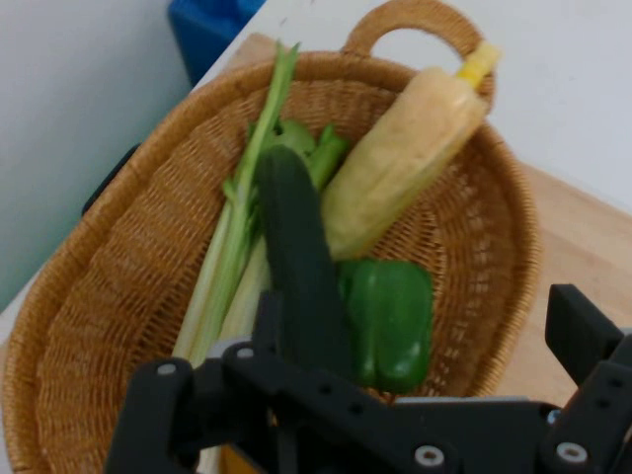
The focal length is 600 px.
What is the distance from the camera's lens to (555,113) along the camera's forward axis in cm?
51.1

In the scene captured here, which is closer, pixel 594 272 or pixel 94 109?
pixel 594 272

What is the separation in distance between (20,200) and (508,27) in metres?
0.510

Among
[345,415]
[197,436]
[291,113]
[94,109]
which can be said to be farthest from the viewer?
[94,109]

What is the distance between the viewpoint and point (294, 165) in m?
0.388

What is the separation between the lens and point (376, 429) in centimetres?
10.1

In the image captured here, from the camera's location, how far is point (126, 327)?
1.357 ft

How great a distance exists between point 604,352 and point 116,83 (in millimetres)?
632

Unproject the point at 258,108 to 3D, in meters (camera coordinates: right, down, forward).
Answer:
(-0.043, -0.095, 0.442)

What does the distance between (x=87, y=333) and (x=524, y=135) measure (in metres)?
0.372

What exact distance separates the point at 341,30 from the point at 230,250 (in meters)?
0.257

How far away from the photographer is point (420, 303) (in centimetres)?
36.1

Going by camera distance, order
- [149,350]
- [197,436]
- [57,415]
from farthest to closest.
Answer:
[149,350] → [57,415] → [197,436]

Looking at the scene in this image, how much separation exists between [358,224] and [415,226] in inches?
3.10

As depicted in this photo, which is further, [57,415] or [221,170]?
[221,170]

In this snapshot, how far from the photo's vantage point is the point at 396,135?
37.0 centimetres

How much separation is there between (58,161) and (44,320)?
33.2cm

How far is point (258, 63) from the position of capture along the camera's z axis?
42.6 cm

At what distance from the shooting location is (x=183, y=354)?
1.263 feet

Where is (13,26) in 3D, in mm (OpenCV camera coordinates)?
(-261, -182, 519)

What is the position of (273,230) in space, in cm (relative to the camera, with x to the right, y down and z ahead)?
(-2.7, -0.4, 36.4)

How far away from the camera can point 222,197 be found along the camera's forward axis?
454mm

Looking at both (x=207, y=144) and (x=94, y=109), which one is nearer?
(x=207, y=144)
